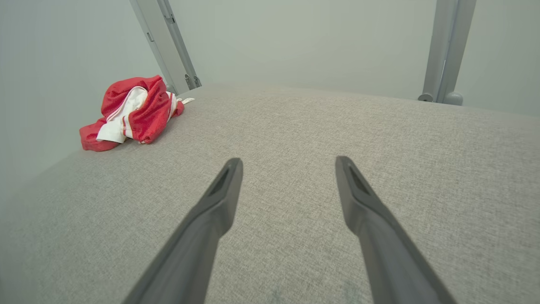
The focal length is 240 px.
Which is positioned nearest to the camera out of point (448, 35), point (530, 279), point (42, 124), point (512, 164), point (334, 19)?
point (530, 279)

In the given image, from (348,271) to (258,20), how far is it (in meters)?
0.801

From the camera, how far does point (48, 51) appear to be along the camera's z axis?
723 millimetres

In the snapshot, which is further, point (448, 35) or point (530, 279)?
point (448, 35)

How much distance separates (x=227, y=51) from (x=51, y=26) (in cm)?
55.8

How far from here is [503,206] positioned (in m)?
0.167

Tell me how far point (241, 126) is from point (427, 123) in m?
0.244

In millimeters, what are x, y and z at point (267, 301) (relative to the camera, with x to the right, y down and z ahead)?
(-1, 100, 159)

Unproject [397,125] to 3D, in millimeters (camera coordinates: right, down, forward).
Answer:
(155, -33, 280)

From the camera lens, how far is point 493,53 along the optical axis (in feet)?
1.534

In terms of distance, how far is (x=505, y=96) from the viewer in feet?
1.626

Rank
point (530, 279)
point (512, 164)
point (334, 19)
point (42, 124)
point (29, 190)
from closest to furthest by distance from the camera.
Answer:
point (530, 279) < point (512, 164) < point (29, 190) < point (334, 19) < point (42, 124)

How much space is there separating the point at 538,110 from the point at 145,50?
1.262m

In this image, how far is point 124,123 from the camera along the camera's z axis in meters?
0.370

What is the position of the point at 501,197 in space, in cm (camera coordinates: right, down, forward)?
(18.3, 3.6, 17.3)

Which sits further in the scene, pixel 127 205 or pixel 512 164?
pixel 127 205

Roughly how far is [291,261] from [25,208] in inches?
15.75

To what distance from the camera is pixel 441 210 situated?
0.176 m

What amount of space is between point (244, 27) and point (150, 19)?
0.438 metres

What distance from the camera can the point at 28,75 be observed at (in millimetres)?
703

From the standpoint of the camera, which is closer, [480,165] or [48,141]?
[480,165]

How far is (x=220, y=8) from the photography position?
0.830 metres

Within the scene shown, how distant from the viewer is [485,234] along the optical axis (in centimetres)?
15.4
